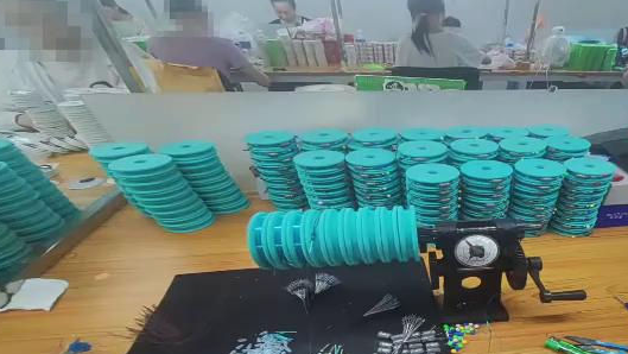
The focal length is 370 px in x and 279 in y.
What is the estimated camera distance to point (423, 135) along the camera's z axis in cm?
66.6

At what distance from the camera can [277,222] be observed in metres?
0.395

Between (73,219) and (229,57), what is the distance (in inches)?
61.21

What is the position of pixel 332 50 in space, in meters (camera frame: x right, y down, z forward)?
(0.151, -1.002, 2.639)

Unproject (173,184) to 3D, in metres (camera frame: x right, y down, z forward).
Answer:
(-0.213, 0.025, 0.734)

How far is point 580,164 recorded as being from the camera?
510mm

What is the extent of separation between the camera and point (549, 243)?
1.756 feet

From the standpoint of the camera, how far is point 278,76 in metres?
2.520

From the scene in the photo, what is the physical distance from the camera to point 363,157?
648 millimetres

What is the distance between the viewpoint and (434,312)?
1.395 ft

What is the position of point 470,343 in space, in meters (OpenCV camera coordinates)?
(0.167, 0.250, 0.365)

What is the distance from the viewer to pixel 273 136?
0.730 m

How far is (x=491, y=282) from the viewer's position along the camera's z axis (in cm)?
39.7
